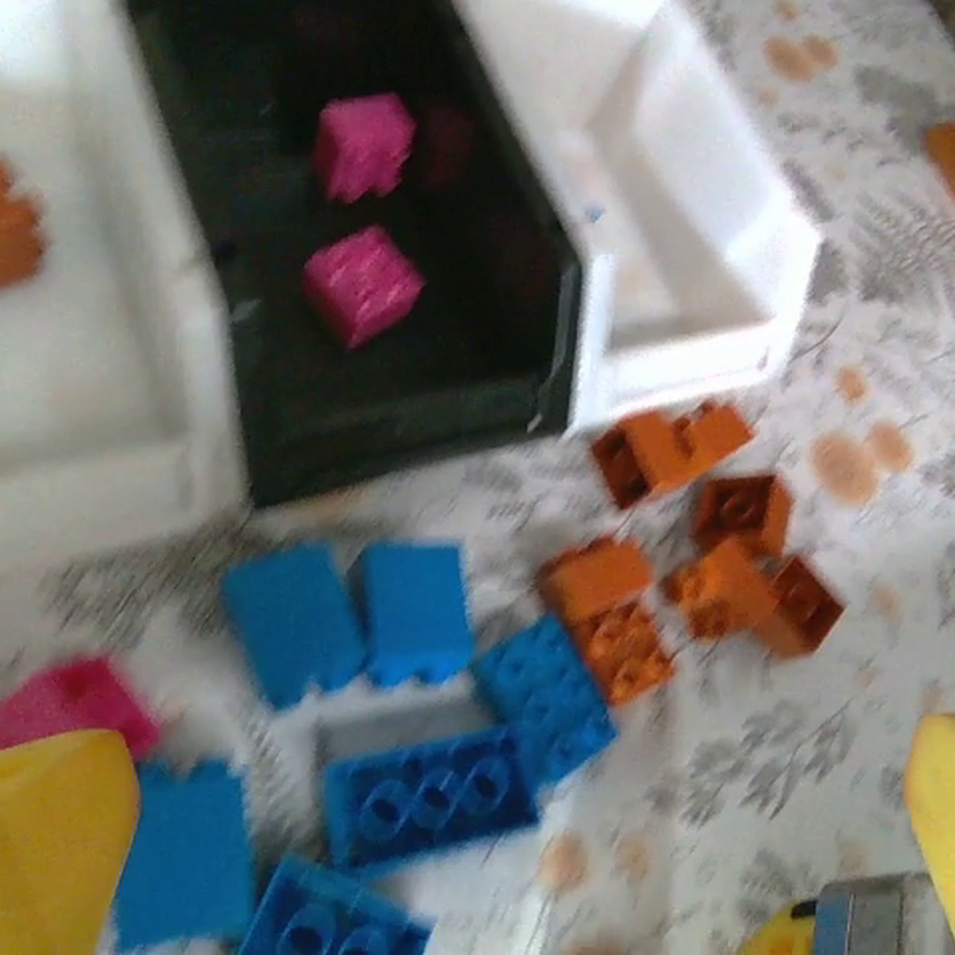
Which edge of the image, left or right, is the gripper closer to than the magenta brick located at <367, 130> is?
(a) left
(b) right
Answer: b
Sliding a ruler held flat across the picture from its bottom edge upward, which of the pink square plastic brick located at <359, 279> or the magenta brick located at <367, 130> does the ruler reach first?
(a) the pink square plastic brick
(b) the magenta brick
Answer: a
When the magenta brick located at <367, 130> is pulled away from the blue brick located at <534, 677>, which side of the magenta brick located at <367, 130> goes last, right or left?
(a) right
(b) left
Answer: a
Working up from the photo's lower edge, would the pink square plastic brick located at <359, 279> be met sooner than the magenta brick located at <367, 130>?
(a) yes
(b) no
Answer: a
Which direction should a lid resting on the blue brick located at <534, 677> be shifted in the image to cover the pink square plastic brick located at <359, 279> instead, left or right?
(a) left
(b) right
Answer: a
